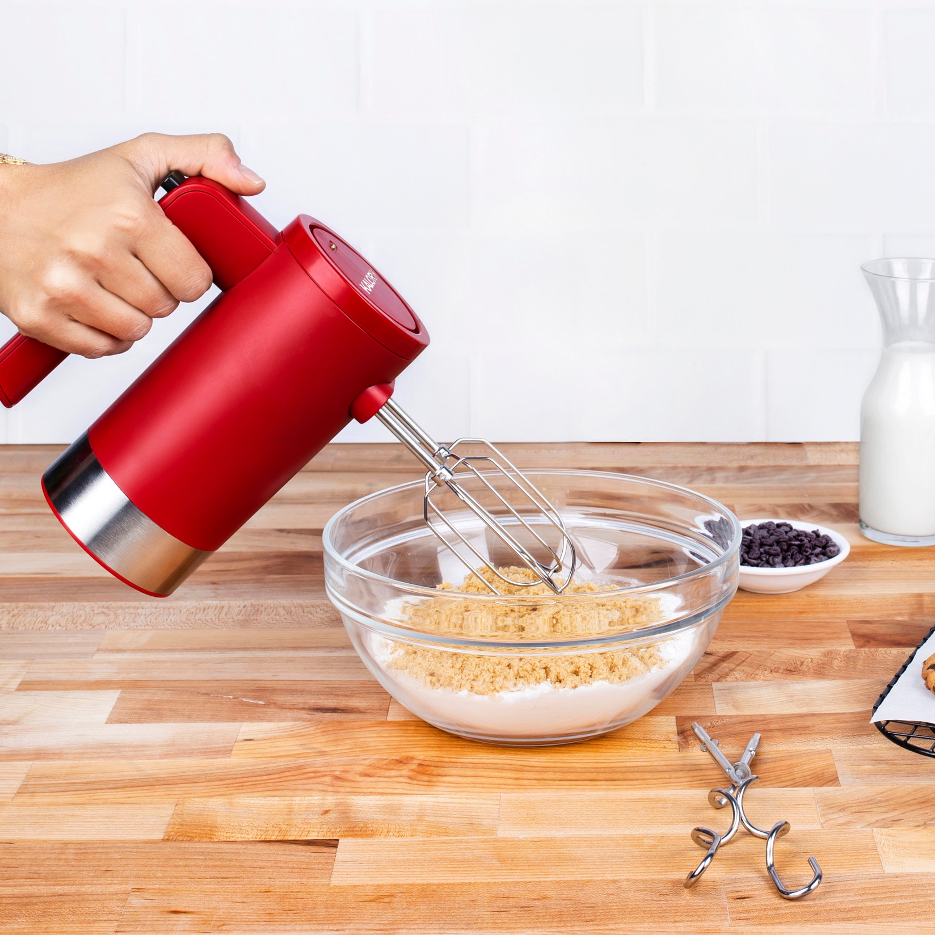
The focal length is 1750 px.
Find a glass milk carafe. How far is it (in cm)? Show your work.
Location: (912, 407)
Edge pixels: (907, 546), (914, 257)
Span in the image = √((914 - 907)² + (546 - 257)²) = 289 px
True span ≈ 18.1 cm
Depth = focal length · true span / span in the image = 1750 · 18.1 / 289 = 109.6 cm
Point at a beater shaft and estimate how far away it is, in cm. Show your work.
Location: (509, 476)
Edge pixels: (380, 407), (569, 579)
Span in the image = √((569 - 380)² + (579 - 407)²) = 256 px
True span ≈ 13.0 cm
Depth = focal length · true span / span in the image = 1750 · 13.0 / 256 = 88.9 cm
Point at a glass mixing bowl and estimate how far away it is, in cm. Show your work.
Location: (537, 635)
Edge pixels: (344, 620), (733, 592)
Span in the image = √((733 - 344)² + (620 - 592)²) = 390 px
True span ≈ 19.0 cm
Depth = focal length · true span / span in the image = 1750 · 19.0 / 390 = 85.3 cm
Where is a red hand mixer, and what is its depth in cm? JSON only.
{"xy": [266, 406], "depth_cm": 83.3}
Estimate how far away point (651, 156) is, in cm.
132.3
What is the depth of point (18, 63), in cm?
130.7
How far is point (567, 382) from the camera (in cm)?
135.2
